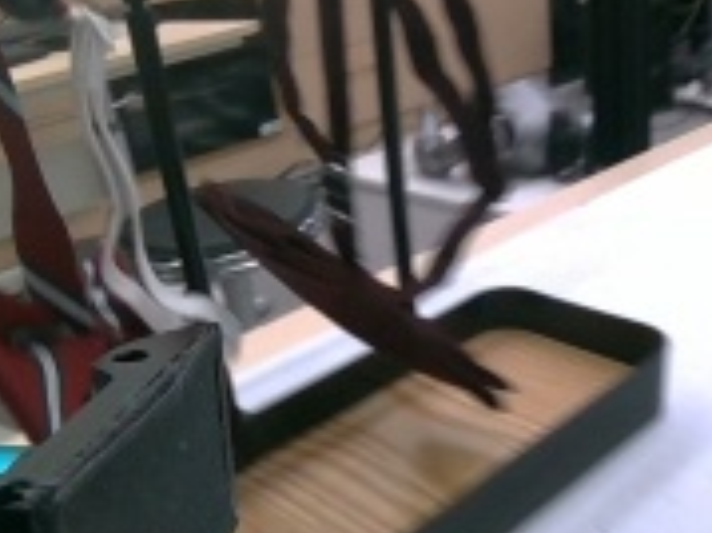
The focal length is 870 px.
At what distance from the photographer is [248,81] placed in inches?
116.05

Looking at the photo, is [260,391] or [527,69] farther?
[527,69]

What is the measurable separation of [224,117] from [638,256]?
2.534 metres

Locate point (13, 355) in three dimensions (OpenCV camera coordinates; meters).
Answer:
(-0.078, 0.021, 0.210)

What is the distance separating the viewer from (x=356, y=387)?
1.155 ft

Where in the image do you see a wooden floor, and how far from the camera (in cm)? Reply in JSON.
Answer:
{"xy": [431, 435], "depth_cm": 32.8}

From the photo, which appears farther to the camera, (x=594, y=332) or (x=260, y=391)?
(x=260, y=391)

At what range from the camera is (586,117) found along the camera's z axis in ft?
8.313

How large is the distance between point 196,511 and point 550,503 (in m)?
0.226

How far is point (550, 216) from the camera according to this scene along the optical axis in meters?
0.550

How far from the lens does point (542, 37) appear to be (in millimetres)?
3601

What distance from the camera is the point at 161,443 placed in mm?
83

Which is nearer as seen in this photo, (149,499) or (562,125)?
(149,499)

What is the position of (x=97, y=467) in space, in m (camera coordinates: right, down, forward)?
(-0.020, 0.016, 0.071)

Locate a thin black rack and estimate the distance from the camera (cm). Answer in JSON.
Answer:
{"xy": [161, 117], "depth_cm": 27.7}

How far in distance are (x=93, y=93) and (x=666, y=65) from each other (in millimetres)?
3518

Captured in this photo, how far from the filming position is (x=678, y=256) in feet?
1.535

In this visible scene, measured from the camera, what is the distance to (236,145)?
2891mm

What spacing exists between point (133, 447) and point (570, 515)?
23.9cm
